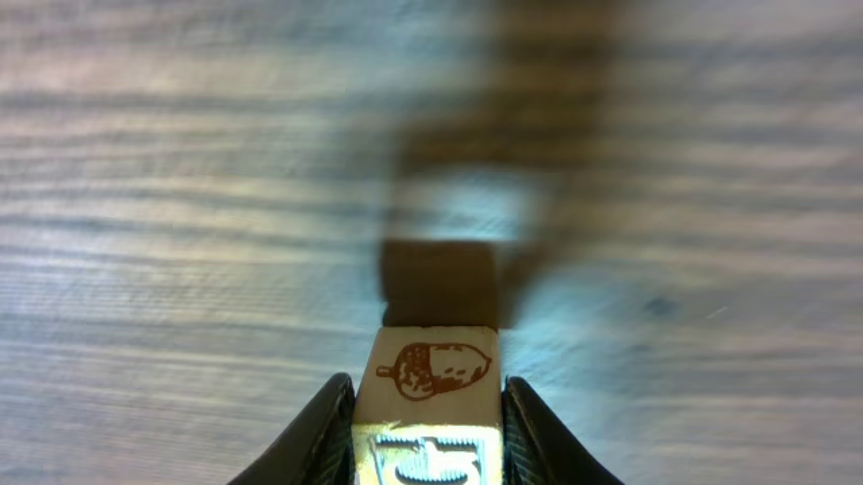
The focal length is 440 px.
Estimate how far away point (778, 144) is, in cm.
7.5
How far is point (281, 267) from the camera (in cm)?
10.7
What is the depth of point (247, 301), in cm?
11.5
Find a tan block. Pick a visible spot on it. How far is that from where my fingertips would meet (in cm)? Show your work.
Where the fingertips would meet: pixel (426, 400), depth ≈ 9.5 cm
Tan block: pixel (426, 411), depth ≈ 8.4 cm
Ahead = object depth − fingertip depth = 8.4 − 9.5 = -1.1 cm
Right of the fingertips ≈ 0.0 cm
Down from the fingertips ≈ -0.2 cm
Distance = √(ahead² + right² + down²) = √((-1.1)² + 0.0² + (-0.2)²) = 1.1 cm
